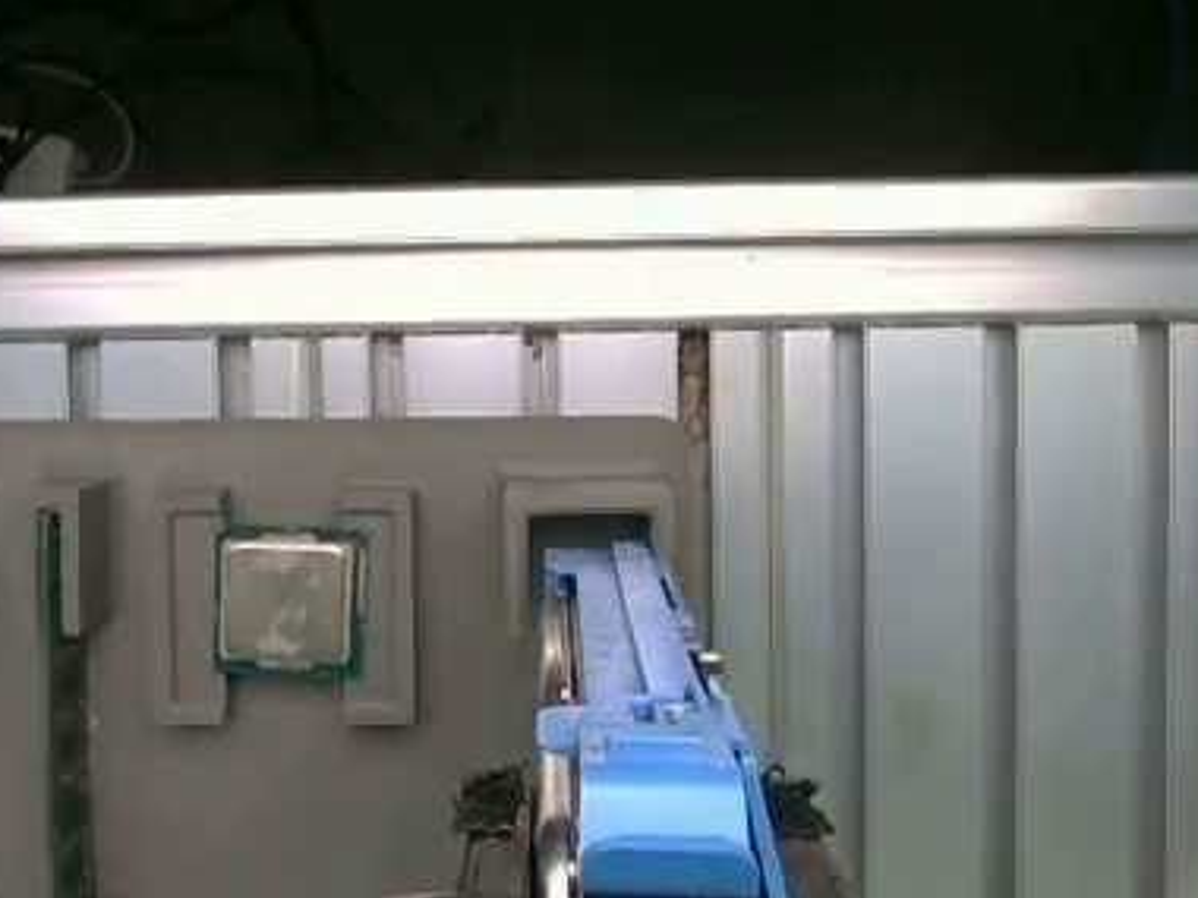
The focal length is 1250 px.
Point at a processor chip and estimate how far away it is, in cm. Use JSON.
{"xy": [291, 584], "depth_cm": 30.3}
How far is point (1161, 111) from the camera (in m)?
1.130
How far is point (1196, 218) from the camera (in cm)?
31.7
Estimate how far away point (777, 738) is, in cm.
32.5
